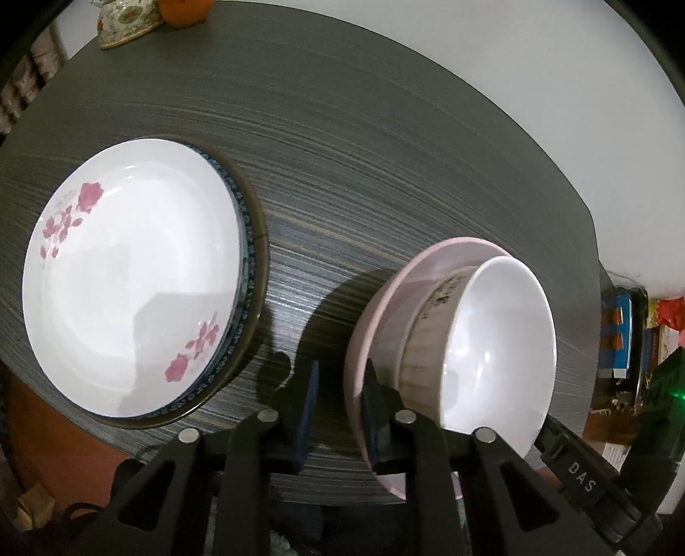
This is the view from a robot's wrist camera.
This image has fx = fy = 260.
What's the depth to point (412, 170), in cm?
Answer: about 22.3 cm
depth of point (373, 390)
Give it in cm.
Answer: about 9.2 cm
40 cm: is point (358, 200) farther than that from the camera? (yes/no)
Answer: no
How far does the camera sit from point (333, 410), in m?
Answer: about 0.174 m
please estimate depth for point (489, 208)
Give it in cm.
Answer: about 25.4 cm
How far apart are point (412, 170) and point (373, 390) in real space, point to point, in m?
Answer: about 0.206 m
